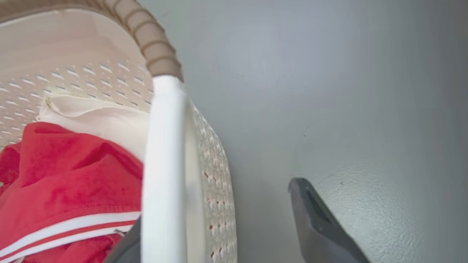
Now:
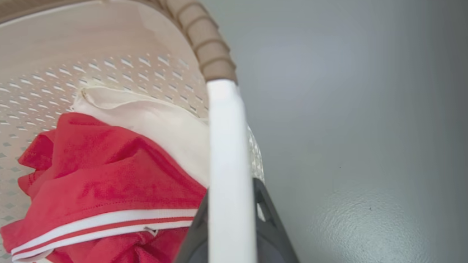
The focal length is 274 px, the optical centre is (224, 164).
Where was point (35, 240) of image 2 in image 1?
[3, 251]
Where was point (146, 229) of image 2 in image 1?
[116, 232]
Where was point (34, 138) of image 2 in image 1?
[0, 151]
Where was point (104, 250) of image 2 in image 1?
[75, 255]
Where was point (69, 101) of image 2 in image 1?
[35, 111]
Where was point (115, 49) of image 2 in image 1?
[76, 57]
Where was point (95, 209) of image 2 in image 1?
[64, 215]
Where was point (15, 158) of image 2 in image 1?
out of view
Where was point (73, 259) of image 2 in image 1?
out of view
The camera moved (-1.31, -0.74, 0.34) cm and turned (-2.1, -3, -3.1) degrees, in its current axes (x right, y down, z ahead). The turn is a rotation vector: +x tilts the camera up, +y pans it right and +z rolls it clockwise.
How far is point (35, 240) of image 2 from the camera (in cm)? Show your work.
In image 1: (3, 251)
Lens distortion: too large to triangulate
Depth: about 18.8 cm
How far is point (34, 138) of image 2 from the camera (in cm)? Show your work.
In image 1: (0, 151)
Lens distortion: too large to triangulate
Depth: about 25.9 cm
